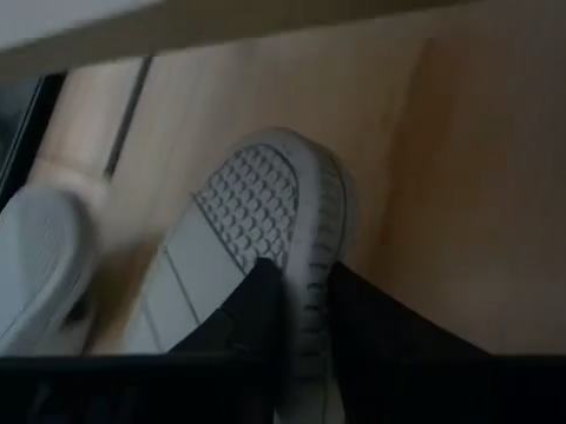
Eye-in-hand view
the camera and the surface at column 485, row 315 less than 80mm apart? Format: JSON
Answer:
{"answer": false}
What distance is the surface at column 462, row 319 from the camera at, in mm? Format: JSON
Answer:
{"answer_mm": 153}
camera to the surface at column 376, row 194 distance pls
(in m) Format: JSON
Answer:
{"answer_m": 0.184}
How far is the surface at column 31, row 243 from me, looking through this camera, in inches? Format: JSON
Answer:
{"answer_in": 8.2}
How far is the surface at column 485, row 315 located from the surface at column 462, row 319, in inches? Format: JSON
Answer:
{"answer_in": 0.3}
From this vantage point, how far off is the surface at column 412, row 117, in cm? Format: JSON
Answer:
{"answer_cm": 18.5}
